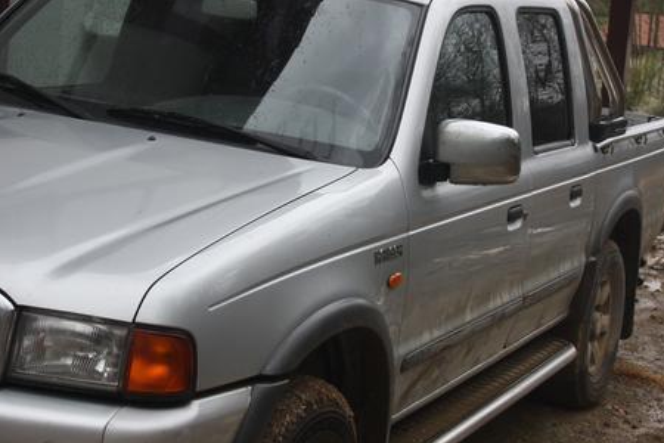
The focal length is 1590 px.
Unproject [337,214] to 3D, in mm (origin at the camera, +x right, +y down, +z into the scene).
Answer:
(14, -18, 4383)

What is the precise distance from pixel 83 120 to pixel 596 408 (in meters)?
3.53

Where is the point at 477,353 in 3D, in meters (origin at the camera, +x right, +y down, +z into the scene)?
(0.52, 0.47, 5.65)

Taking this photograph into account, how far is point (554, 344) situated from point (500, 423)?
1.90ft

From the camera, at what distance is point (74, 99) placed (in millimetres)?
5122

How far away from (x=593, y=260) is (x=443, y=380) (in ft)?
5.49

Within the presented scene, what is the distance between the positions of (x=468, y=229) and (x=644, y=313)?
5.08 metres

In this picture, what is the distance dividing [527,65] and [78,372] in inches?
114

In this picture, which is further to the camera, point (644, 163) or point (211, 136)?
point (644, 163)

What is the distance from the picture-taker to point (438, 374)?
5.28m

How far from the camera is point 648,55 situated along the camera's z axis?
3905 centimetres

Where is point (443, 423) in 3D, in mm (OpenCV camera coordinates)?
(374, 677, 5361)

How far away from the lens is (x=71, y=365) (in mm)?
3669

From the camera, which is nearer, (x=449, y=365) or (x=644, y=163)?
(x=449, y=365)

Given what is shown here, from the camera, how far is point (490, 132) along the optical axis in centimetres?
480

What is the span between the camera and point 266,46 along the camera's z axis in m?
5.14

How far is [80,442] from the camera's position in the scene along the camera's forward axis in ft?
11.6

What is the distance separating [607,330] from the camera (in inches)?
294

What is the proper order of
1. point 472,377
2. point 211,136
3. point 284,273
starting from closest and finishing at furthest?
point 284,273, point 211,136, point 472,377

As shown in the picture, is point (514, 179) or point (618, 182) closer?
point (514, 179)

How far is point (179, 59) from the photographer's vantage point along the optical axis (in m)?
5.17

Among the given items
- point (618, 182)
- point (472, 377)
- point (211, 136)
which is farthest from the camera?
point (618, 182)

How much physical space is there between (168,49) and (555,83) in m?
1.86
